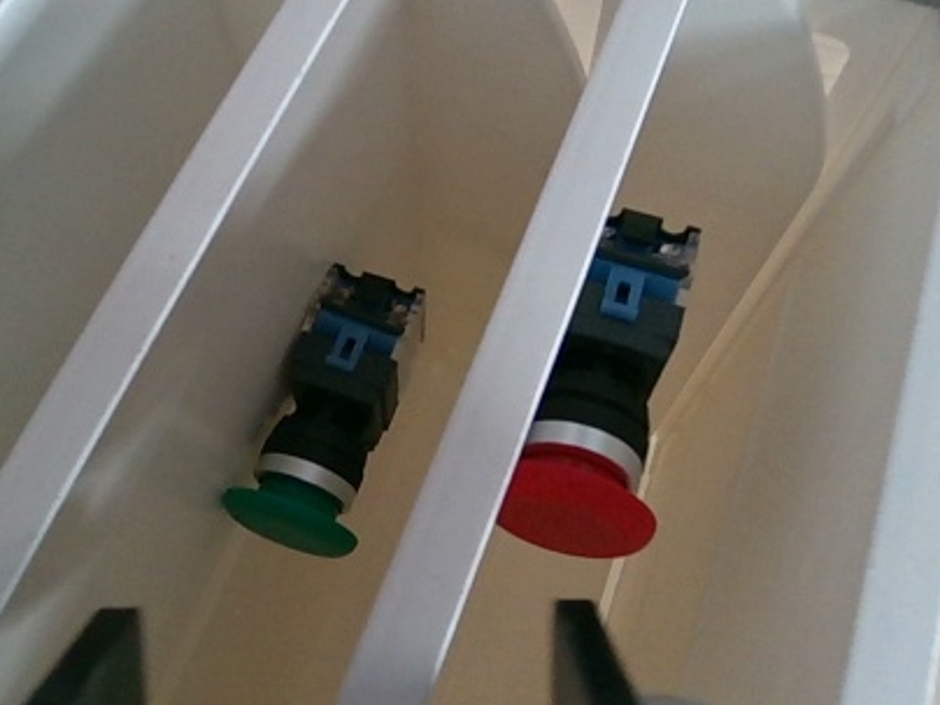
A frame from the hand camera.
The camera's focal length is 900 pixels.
If the red-capped push button at 599,426 is dragged toward the green-capped push button at 319,419, which side of the red-capped push button at 599,426 trails, left or right? Format: JSON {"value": "right"}
Should the camera pan left to bring the green-capped push button at 319,419 to the centre of the shot? Format: JSON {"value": "yes"}
